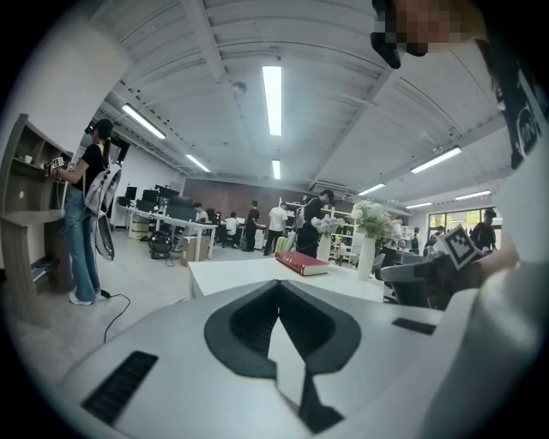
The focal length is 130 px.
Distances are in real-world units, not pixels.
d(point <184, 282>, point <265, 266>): 1.67 m.
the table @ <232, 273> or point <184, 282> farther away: Point <184, 282>.
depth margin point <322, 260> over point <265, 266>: 0.11 m.
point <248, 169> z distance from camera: 4.59 m.
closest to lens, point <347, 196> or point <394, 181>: Point <394, 181>.
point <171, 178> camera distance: 4.23 m.
